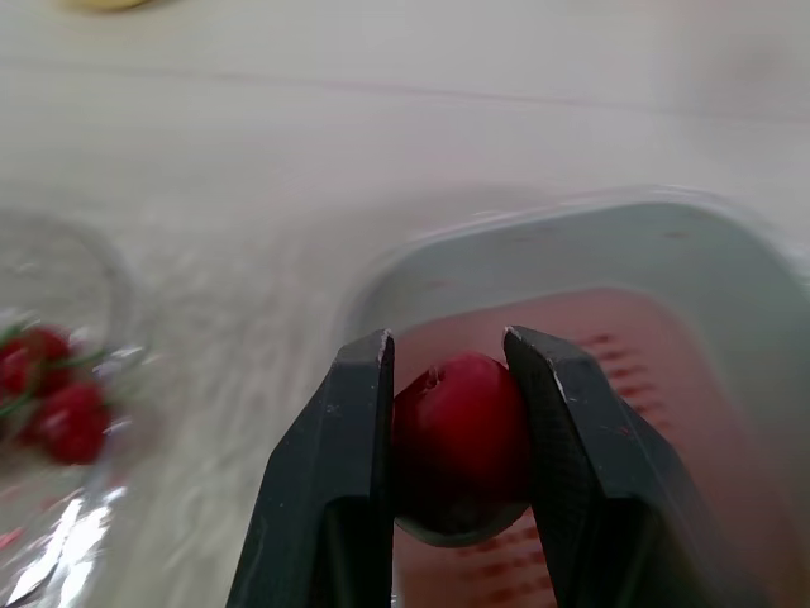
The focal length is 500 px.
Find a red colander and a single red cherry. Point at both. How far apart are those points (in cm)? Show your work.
Red colander: pixel (639, 367), depth ≈ 20.1 cm
Single red cherry: pixel (458, 437), depth ≈ 7.7 cm
Offset in the image plane ≈ 8.6 cm
Depth offset = 20.1 − 7.7 = 12.4 cm
Total distance = √(offset in the image plane² + depth offset²) = √(8.6² + 12.4²) = 15.1 cm
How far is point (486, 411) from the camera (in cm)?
7.9
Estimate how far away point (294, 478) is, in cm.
6.1
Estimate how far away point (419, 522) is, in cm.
8.0
